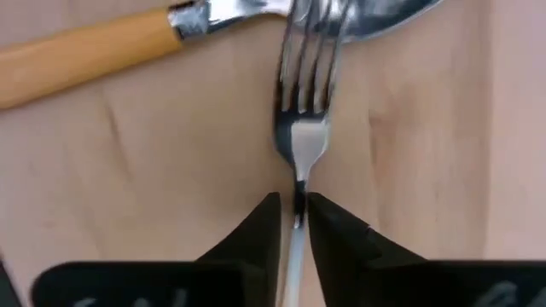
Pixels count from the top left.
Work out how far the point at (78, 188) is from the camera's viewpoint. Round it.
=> 4 inches
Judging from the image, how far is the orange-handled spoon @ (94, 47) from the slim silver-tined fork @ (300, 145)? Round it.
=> 3 inches
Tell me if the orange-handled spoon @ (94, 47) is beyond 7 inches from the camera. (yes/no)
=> No
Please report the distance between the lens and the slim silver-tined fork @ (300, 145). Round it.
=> 4 inches
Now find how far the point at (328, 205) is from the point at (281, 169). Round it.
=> 1 inch
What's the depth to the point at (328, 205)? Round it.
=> 4 inches
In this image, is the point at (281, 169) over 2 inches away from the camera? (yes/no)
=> Yes
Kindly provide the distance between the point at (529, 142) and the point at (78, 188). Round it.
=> 7 inches
